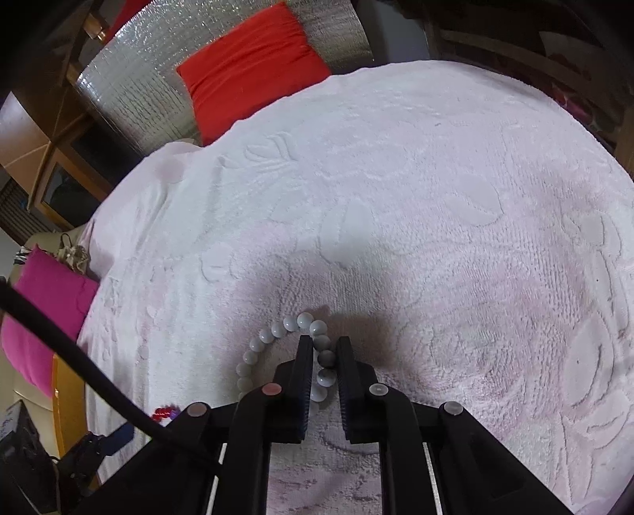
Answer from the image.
<question>Let me check the distance from the spot at (x=457, y=228) to the spot at (x=508, y=227). Answer in millimetres. No need to be exact.</question>
<answer>38mm</answer>
<question>Please give distance of the spot at (x=217, y=339) from the spot at (x=265, y=397). Answer in millimetres. No need to be exact.</question>
<answer>108mm</answer>
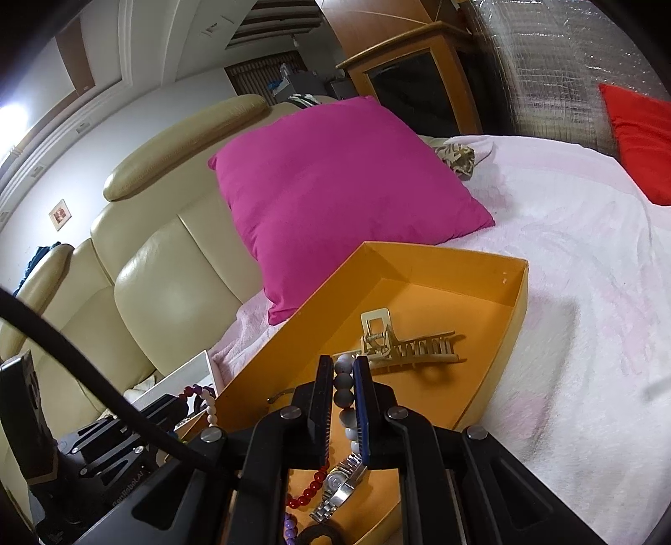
<question>Let me check the distance from the spot at (x=153, y=215) to the spot at (x=453, y=330). Answer in millimetres. No need to be exact.</question>
<answer>603mm</answer>
<question>Please give distance of the spot at (x=158, y=148) from the spot at (x=427, y=86). Answer in millimetres. No need to be exact.</question>
<answer>763mm</answer>
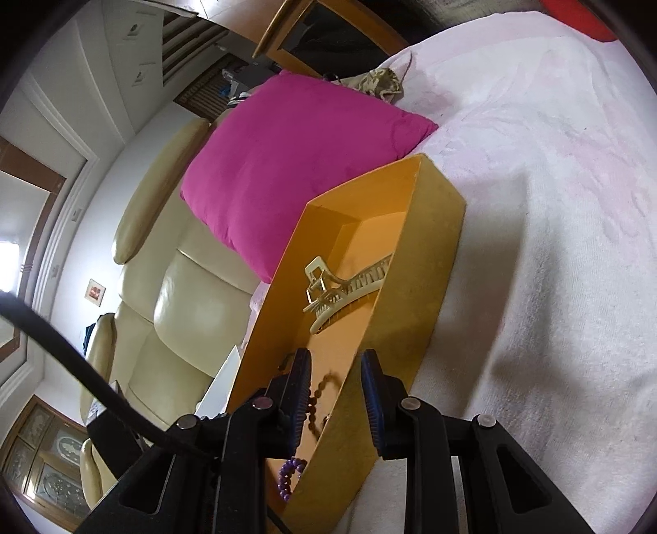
<question>Let me check the distance from the spot at (x=363, y=493) to the spot at (x=399, y=91). Answer in millimetres. No need to be exact.</question>
<answer>566mm</answer>
<question>Please give distance of the spot at (x=188, y=306) from the spot at (x=258, y=137). Answer in millimetres. No need to be exact.</question>
<answer>370mm</answer>
